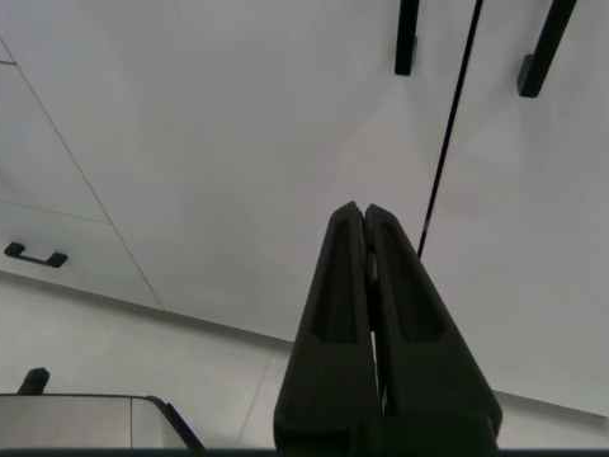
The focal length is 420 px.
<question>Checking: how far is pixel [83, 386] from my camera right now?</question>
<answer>about 0.727 m</answer>
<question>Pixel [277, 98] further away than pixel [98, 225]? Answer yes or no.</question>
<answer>no</answer>
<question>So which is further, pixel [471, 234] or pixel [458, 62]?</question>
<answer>pixel [471, 234]</answer>
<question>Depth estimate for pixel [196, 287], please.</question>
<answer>about 0.588 m</answer>
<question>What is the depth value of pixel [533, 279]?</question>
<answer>about 0.357 m</answer>
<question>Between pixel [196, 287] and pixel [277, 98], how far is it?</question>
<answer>about 0.368 m</answer>
